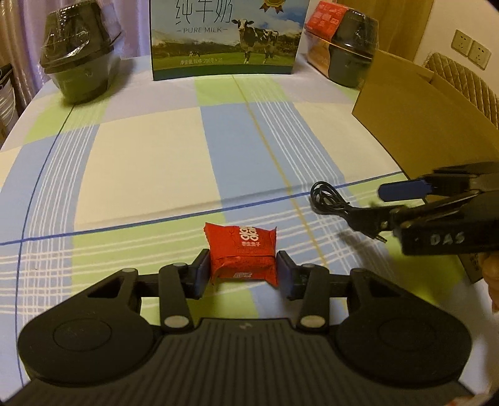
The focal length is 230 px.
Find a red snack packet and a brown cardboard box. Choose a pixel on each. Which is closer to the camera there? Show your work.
Red snack packet: pixel (241, 253), depth ~ 14.5 cm
Brown cardboard box: pixel (421, 120), depth ~ 22.9 cm
Depths: 14.5 < 22.9
Answer: red snack packet
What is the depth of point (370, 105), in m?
0.314
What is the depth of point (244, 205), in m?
0.218
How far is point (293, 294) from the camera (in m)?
0.100
